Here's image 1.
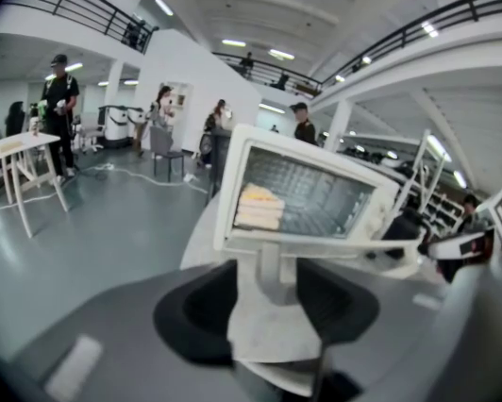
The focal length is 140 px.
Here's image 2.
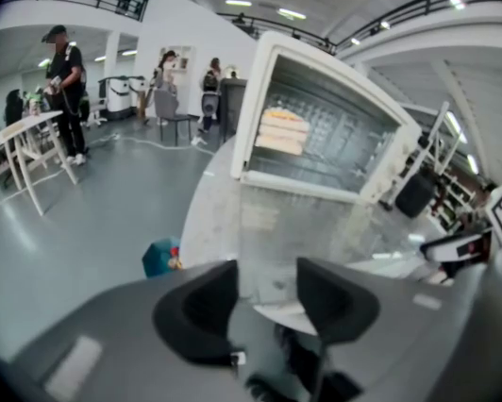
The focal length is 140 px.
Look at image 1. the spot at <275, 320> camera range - 20.5 cm
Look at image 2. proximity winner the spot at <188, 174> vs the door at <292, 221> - the door at <292, 221>
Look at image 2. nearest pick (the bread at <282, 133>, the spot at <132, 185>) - the bread at <282, 133>
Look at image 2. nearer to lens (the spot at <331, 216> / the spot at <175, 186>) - the spot at <331, 216>
